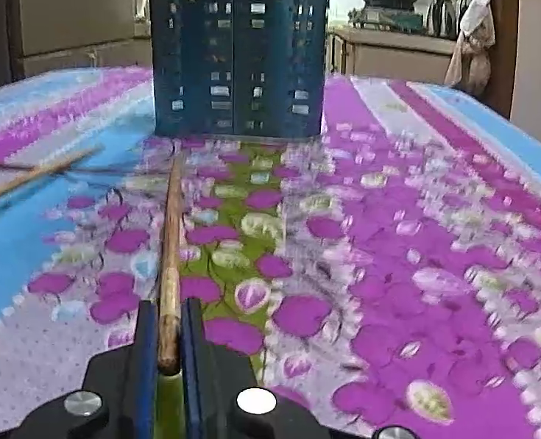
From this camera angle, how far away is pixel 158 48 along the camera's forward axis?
0.348 meters

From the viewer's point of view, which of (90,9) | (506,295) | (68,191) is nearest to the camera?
(506,295)

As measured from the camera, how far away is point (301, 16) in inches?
12.83

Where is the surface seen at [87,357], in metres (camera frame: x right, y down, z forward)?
(-0.060, 0.048, 0.140)

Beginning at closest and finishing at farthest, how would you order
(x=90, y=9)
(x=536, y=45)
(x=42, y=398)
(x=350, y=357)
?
(x=42, y=398)
(x=350, y=357)
(x=90, y=9)
(x=536, y=45)

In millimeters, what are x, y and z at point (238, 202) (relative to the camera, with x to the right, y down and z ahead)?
(-19, -10, 261)

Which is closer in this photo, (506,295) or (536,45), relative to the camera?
(506,295)

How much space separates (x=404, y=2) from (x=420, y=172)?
215.3 cm

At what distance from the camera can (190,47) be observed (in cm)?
33.8

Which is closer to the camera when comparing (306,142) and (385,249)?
(385,249)

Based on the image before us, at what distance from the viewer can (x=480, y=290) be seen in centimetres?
19.3

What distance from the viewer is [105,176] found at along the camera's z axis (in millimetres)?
288

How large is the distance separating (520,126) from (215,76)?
144.0cm

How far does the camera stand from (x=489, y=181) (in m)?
0.324

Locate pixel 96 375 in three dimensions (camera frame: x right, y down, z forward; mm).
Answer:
(-35, 33, 85)

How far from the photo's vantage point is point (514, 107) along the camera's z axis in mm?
1387

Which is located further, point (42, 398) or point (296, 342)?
point (296, 342)

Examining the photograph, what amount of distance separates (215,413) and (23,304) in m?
0.122

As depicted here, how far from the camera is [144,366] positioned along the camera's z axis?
3.48 inches

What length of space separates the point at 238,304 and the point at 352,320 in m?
0.046

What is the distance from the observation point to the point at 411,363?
15.1 cm

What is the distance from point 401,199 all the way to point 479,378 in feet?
0.501

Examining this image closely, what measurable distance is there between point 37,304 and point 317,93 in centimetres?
28.0
